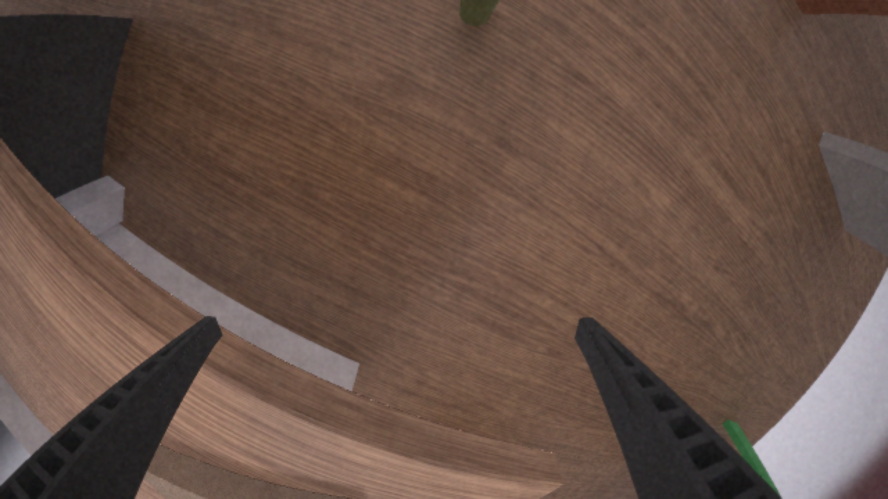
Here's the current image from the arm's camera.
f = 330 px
If the hand keeps moving straight where it points, how far until the fingertips are level with the point at (83, 308) (cm)? No need to be exact. Spell it out. -> Two centimetres.
Homework: given the wrist camera view, must the robot's hand move up or down to point directly at the point at (229, 470)? -> Down.
Is the gripper currently to the right of the point at (229, 470), so that it must move left? Answer yes or no. -> Yes.
how far to strafe and how far to raise or lower to aim at the point at (83, 308)
Use cm. No need to be exact. Spell it out. -> Left: twenty centimetres, then down: two centimetres.
